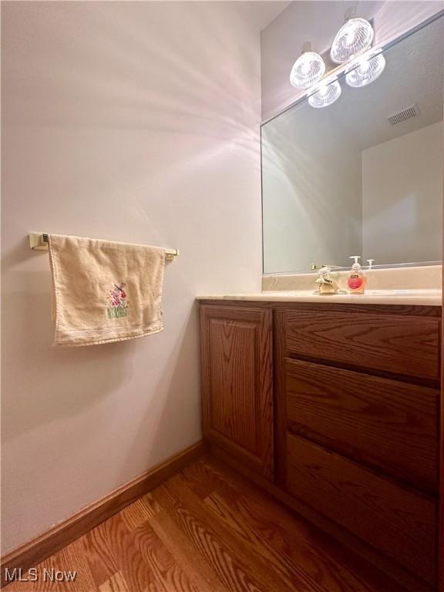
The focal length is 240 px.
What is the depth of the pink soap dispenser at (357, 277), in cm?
101.5
